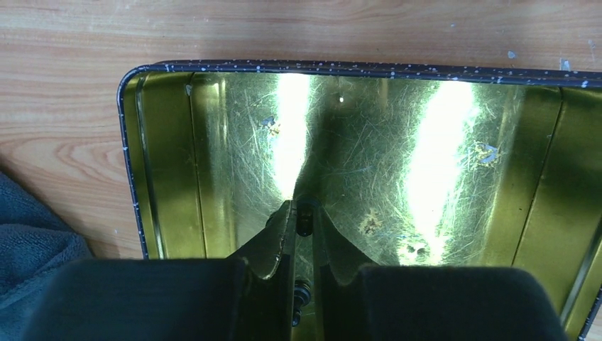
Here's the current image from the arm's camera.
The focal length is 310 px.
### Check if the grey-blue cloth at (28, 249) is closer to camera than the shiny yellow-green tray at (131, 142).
no

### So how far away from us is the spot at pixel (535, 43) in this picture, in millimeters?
about 127 mm

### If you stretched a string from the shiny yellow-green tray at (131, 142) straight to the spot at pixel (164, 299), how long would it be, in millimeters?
about 94 mm

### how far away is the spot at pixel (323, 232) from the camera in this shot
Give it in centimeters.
about 10.3 cm

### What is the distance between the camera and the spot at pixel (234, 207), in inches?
about 6.6 in

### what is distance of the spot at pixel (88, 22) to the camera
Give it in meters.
about 0.148 m

